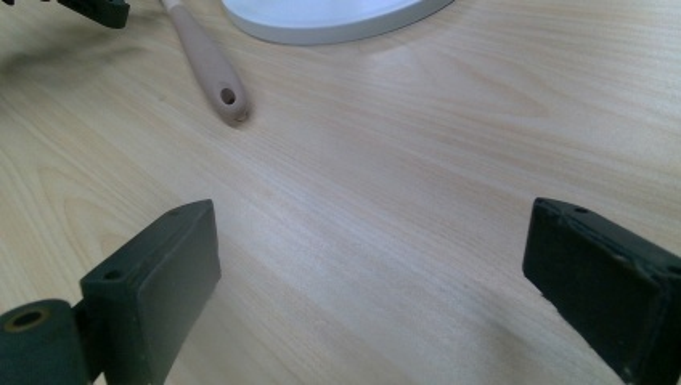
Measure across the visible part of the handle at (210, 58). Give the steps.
Physical size ~ 2.0 cm
Edge pixels: (193, 69), (221, 53)
Size in pixels = sqrt((221 - 193)**2 + (69 - 53)**2) = 32 px
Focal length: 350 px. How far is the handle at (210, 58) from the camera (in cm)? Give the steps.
Depth = focal length * physical size / size in pixels = 350 * 2.0 / 32 = 21.9 cm
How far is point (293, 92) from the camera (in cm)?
20.3
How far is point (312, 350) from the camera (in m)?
0.125
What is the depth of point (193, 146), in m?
0.195
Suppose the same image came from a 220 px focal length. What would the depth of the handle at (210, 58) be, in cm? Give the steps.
Depth = focal length * physical size / size in pixels = 220 * 2.0 / 32 = 13.8 cm
